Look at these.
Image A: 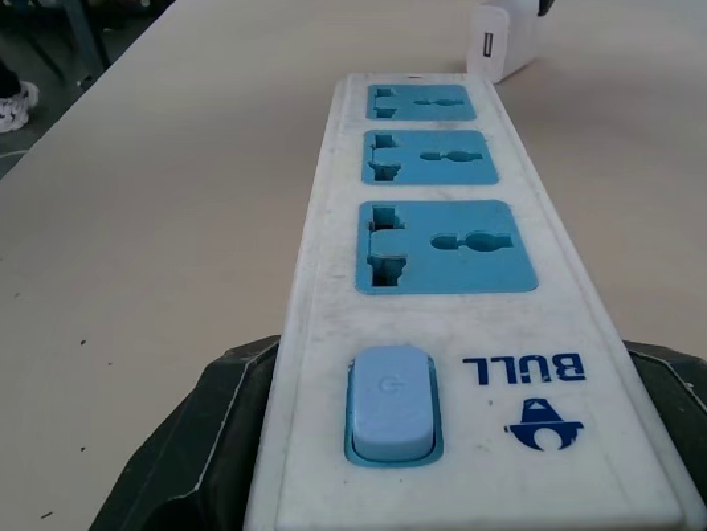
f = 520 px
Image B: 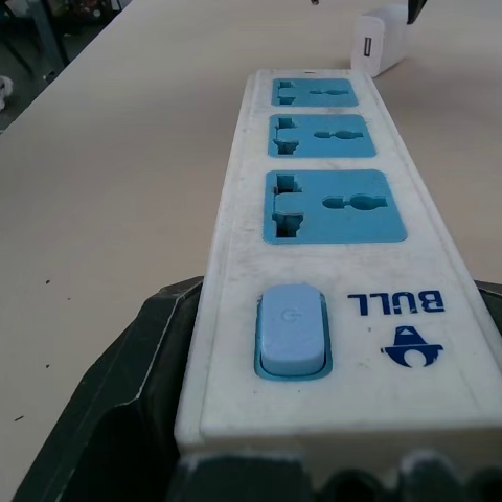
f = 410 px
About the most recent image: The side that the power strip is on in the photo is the right.
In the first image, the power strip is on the right.
